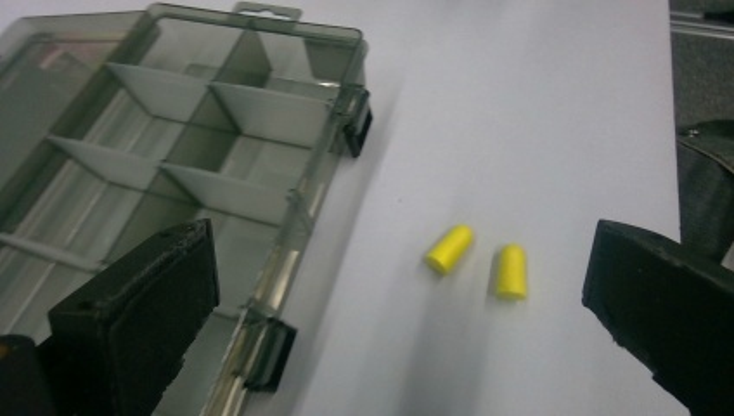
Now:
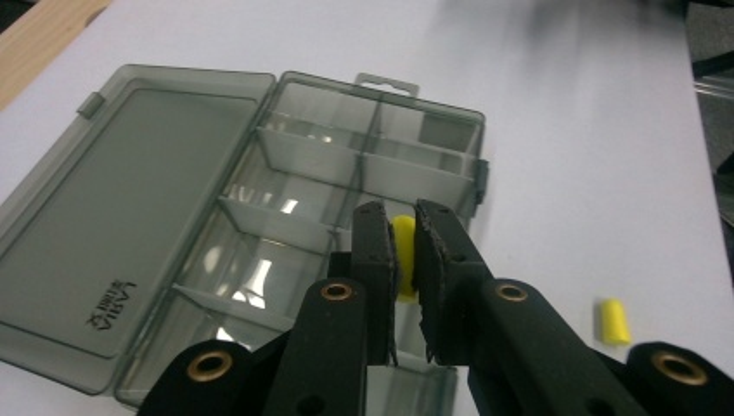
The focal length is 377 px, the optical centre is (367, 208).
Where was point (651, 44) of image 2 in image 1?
out of view
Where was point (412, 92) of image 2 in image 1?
[293, 17]
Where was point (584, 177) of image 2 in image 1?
[506, 107]
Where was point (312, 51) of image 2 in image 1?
out of view
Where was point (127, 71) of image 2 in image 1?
[26, 26]
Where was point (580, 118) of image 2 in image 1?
[514, 42]
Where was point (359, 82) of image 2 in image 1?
[237, 11]
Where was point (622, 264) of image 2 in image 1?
[538, 205]
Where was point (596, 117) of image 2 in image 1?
[533, 39]
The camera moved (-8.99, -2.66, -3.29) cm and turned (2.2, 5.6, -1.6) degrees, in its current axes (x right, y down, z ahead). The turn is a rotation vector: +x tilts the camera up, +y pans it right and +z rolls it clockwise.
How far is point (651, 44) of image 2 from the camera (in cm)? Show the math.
Same point in image 1: out of view, so can't triangulate
Estimated depth ≈ 32.9 cm
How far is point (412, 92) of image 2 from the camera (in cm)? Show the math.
Same point in image 1: (293, 17)
Lens distortion: small
With the camera's turn undone = (293, 17) rotated by (-2.2, -5.6, 1.6) degrees = (261, 28)
Parallax in x = 261 − 412 = -151 px
Pixels from centre = 261 − 367 = -106 px
Depth = (focal length × move right − pixels from centre × move ahead) ÷ parallax = (377 × (-8.99) − (-106) × (-3.29)) ÷ (-151) = (-3389.23 − 348.74) ÷ (-151) = -3737.97 ÷ (-151) = 24.8 cm
